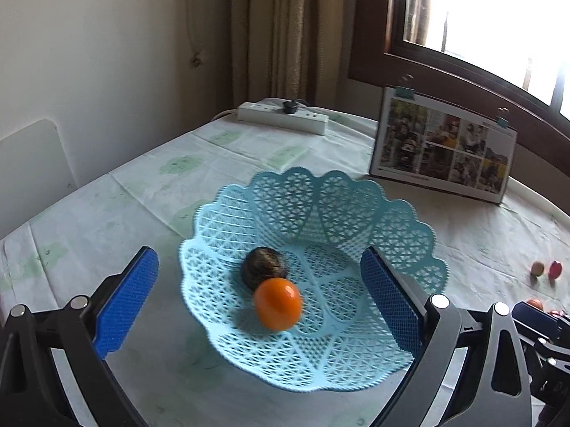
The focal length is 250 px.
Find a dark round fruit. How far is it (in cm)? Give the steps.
Pixel: (263, 266)
Edges: (240, 277), (283, 257)
Size in pixels = sqrt((283 - 240)^2 + (277 - 257)^2) = 47 px
Physical size: about 4.0 cm
Depth = focal length * physical size / size in pixels = 250 * 4.0 / 47 = 21.3 cm
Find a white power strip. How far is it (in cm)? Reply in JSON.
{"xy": [279, 115], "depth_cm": 49.3}
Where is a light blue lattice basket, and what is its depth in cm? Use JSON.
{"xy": [342, 205], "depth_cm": 25.9}
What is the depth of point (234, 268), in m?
0.212
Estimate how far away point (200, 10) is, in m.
0.650
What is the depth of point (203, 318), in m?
0.137
